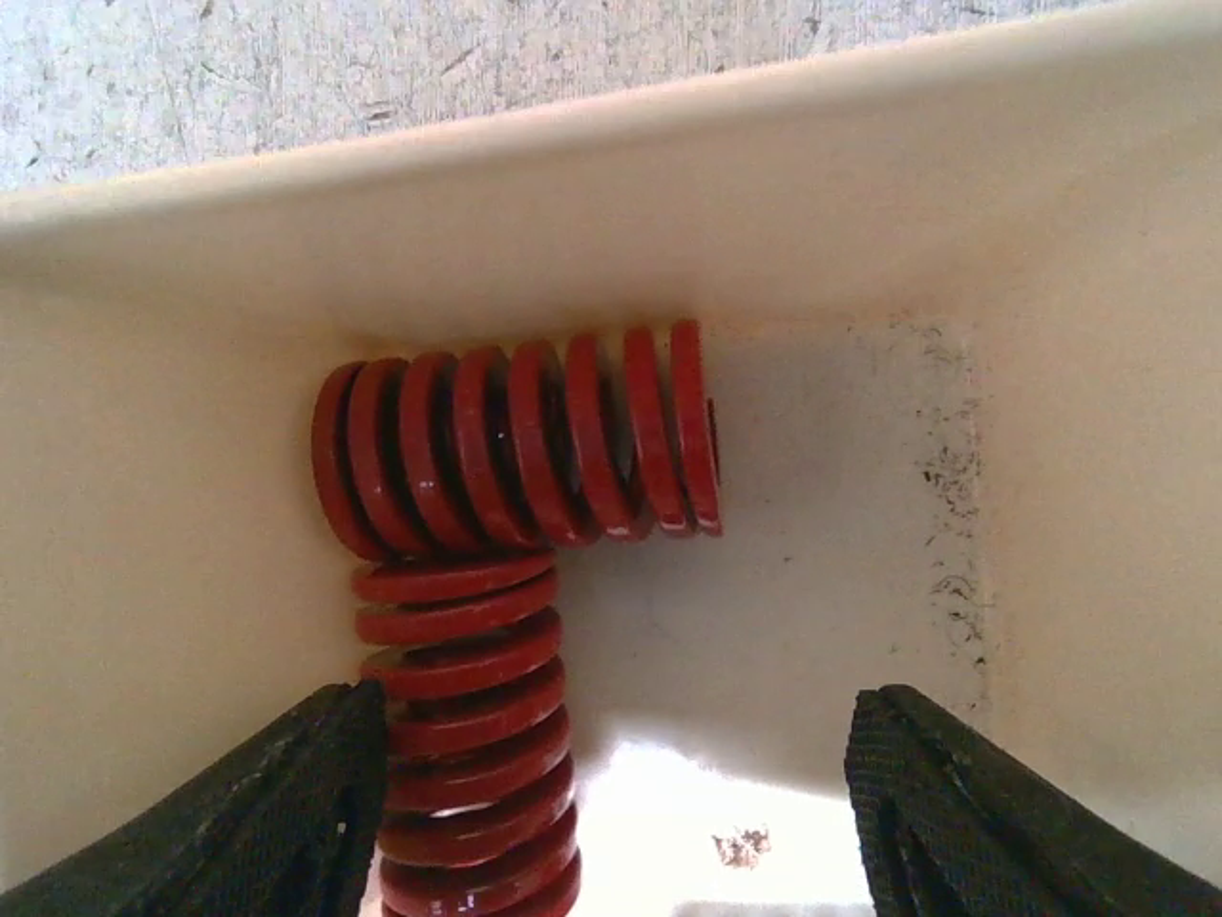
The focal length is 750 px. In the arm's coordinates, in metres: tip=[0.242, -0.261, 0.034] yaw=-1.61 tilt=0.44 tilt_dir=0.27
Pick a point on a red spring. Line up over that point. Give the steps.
Red spring: at (447, 457)
Spot straight below the gripper: (654, 667)
Error right in the picture ≈ -0.025 m
Error up in the picture ≈ 0.035 m
Picture right, in the arm's axes = (cos(yaw), sin(yaw)) = (cos(-1.61), sin(-1.61)) = (-0.039, -0.999)
Picture up, in the arm's axes = (-sin(yaw), cos(yaw)) = (0.999, -0.039)
Move = error right * picture right + error up * picture up = -0.025 * (-0.039, -0.999) + 0.035 * (0.999, -0.039) = (0.036, 0.024) m
Target = tip + move = (0.242, -0.261) + (0.036, 0.024) = (0.278, -0.237) m
Distance to move = sqrt(0.036^2 + 0.024^2) = 0.043 m
Lined up before moving (within 0.02 m)? 0.043 >= 0.02, so no
